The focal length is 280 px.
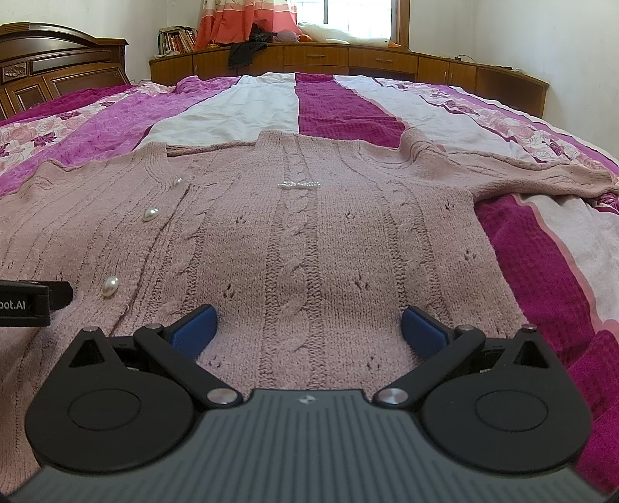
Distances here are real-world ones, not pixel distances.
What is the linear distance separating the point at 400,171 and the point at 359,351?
7.90 inches

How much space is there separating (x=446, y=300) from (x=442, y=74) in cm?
261.8

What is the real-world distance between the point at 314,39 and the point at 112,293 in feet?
8.591

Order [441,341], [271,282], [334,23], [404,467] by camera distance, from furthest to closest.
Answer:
[334,23]
[271,282]
[441,341]
[404,467]

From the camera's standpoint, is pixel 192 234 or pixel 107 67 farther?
pixel 107 67

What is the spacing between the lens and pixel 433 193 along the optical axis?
0.197 meters

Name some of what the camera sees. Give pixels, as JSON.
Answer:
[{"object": "window", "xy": [350, 17]}]

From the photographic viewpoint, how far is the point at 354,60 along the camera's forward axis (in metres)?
2.034

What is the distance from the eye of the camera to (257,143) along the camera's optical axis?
32.9 cm

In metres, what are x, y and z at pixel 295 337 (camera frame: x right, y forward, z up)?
(-0.006, 0.130, -0.045)

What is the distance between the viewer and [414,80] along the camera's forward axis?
2097mm

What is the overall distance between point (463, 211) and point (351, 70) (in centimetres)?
237.3

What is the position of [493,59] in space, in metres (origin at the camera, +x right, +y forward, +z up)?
(1.714, 1.873, 1.693)

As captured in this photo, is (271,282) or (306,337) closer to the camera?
(306,337)

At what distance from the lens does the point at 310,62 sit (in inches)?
80.16

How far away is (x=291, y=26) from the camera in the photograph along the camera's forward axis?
2117mm

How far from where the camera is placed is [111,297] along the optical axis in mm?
143

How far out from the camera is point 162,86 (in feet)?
4.047
